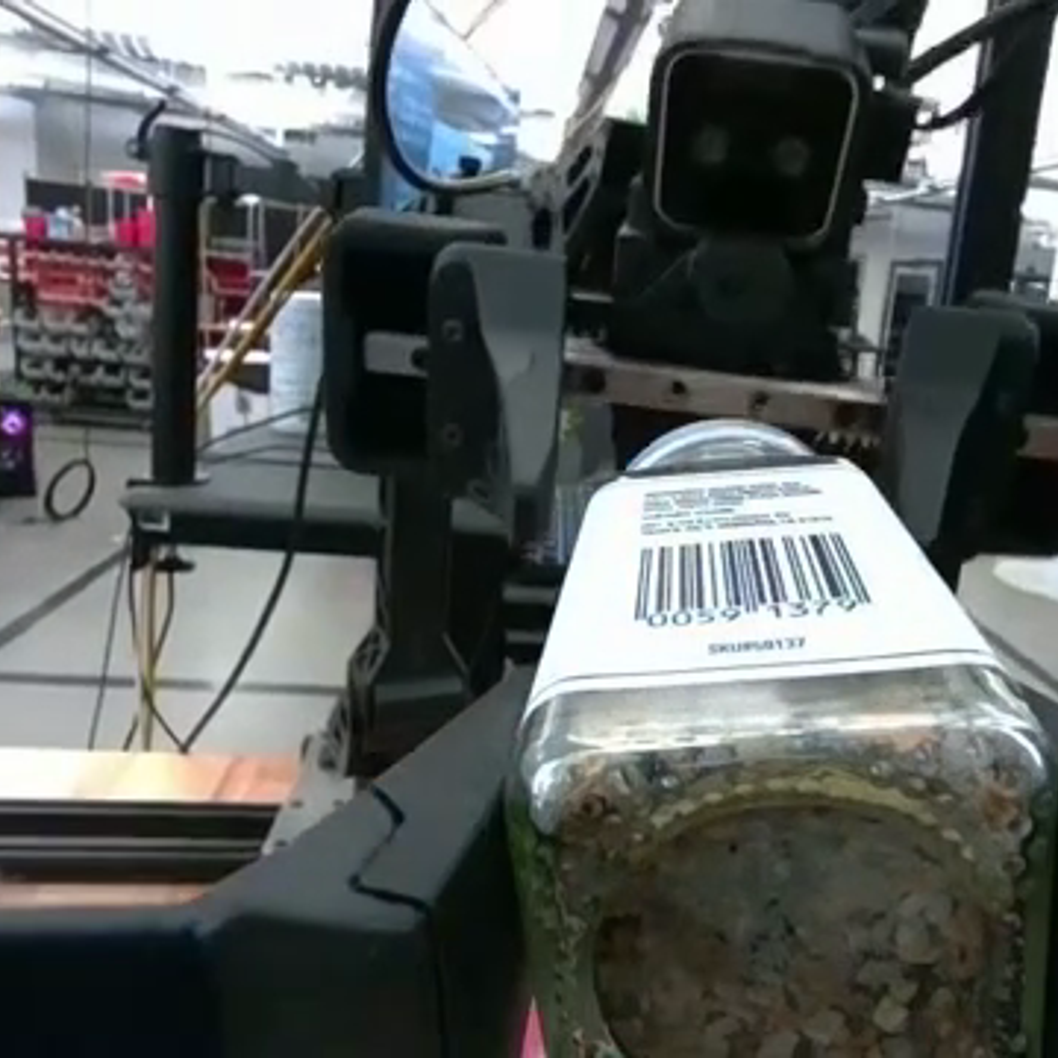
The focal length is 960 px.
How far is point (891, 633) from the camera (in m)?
0.086
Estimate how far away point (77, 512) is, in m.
4.686
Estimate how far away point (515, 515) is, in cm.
15.6
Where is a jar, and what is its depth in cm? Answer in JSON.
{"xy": [774, 792], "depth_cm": 7.5}
